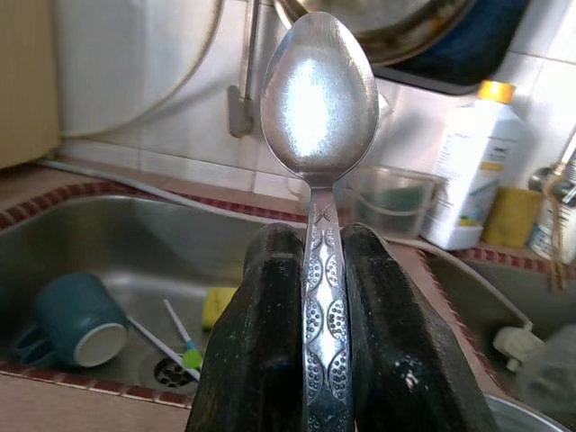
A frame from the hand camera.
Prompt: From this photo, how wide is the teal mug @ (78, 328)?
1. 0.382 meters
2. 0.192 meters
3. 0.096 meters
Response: 3

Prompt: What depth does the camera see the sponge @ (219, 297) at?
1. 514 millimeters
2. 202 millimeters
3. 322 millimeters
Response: 1

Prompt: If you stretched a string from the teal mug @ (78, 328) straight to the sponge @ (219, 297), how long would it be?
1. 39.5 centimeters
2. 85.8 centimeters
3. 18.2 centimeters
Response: 3

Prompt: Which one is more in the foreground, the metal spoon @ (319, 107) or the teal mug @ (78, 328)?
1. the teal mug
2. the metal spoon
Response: 2

